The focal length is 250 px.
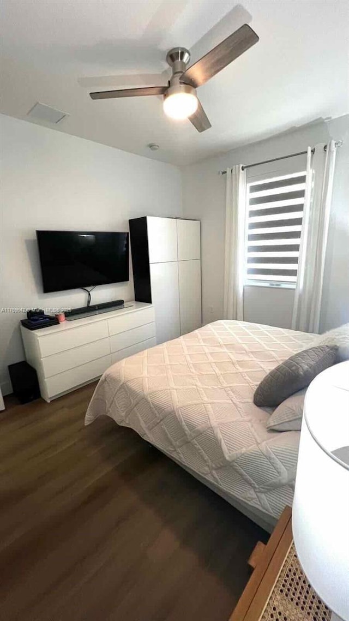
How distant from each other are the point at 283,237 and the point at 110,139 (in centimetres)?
237

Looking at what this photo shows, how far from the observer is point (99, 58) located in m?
1.69

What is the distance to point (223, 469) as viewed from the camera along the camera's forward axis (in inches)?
47.3

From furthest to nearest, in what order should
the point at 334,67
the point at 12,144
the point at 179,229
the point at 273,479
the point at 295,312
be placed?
the point at 179,229
the point at 295,312
the point at 12,144
the point at 334,67
the point at 273,479

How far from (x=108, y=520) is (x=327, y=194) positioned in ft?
11.0

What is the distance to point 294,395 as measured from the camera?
1.24 metres

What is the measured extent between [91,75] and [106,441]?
2727mm

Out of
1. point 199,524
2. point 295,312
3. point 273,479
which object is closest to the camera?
point 273,479

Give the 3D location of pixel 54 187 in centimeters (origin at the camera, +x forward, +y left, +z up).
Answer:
(270, 128, 131)

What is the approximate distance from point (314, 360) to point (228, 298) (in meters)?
2.44

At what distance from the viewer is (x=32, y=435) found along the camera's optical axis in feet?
6.69

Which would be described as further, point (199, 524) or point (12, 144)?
point (12, 144)

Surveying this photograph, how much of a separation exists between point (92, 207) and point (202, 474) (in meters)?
2.95

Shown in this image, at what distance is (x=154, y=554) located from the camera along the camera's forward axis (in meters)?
1.22

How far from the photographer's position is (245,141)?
3100 millimetres

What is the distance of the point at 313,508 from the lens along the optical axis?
40 centimetres

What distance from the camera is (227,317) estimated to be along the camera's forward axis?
3766 millimetres

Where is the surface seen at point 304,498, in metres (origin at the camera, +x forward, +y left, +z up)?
(0.43, -0.22, -0.32)

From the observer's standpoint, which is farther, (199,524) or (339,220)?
(339,220)

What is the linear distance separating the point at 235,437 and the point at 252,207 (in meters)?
3.05

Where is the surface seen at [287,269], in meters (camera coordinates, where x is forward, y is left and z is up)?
(3.23, -1.45, 0.52)

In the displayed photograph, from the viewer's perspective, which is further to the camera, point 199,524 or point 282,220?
point 282,220

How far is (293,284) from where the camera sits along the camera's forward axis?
10.5 feet
